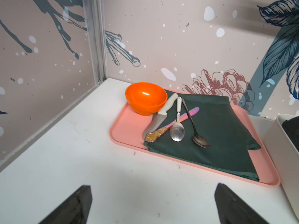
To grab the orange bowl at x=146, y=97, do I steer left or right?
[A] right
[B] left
B
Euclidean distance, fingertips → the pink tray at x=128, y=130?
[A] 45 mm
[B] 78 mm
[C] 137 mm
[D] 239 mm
D
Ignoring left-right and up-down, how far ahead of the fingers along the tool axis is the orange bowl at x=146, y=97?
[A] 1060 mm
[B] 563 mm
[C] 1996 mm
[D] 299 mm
D
